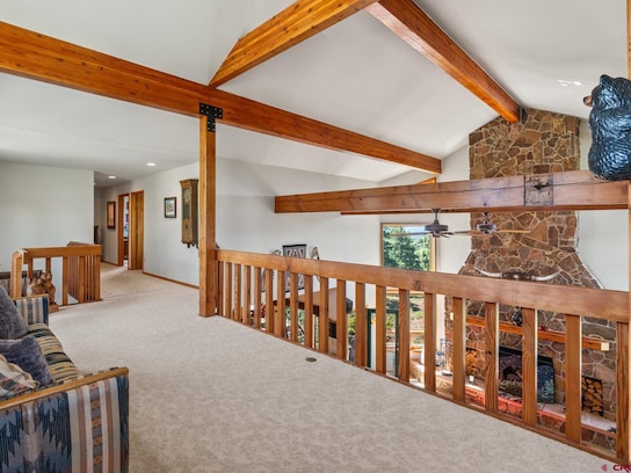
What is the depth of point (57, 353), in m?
1.91
